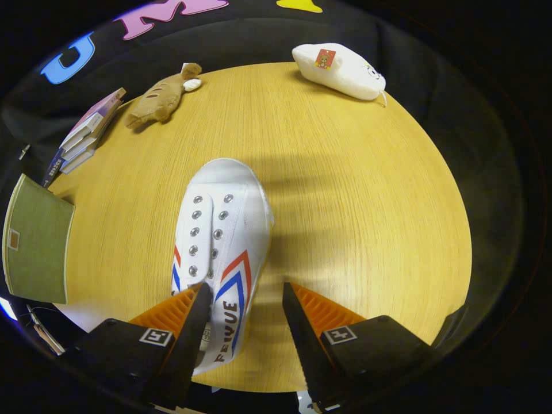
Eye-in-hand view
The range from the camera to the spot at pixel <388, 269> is 0.163 meters.
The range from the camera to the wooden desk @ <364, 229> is 0.182 meters.
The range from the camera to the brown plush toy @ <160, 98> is 0.270 meters.
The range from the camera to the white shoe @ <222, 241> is 0.139 meters.
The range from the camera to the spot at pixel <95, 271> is 0.178 meters.
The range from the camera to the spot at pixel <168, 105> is 0.283 meters.
